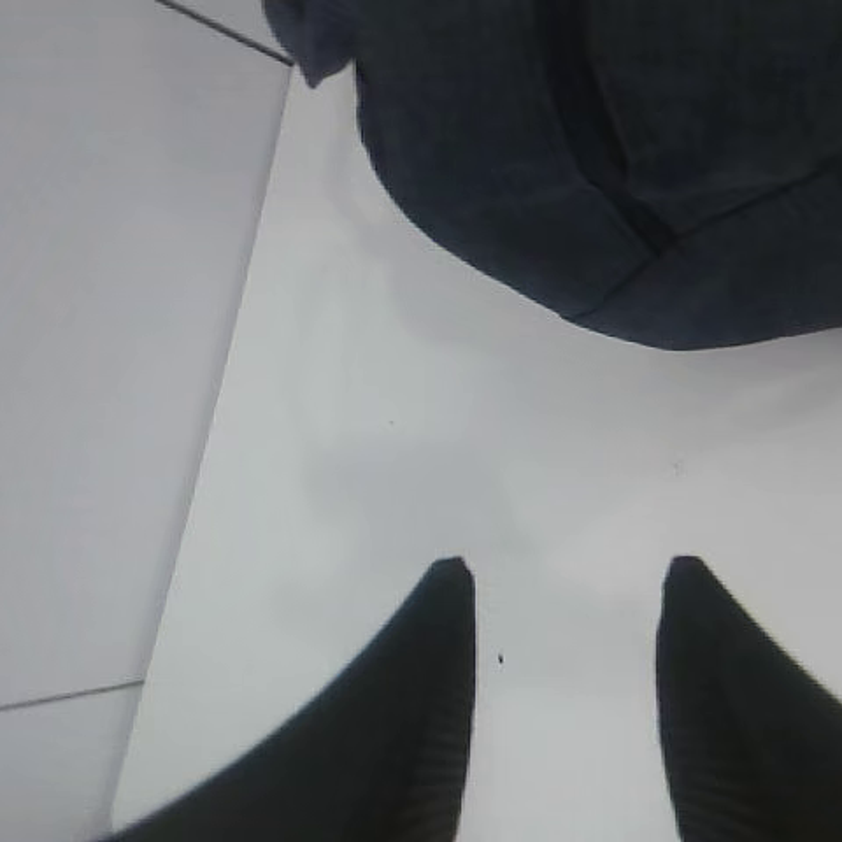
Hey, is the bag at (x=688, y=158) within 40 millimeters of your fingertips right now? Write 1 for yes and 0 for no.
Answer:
0
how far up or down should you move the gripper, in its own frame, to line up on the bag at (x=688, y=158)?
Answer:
55 millimeters up
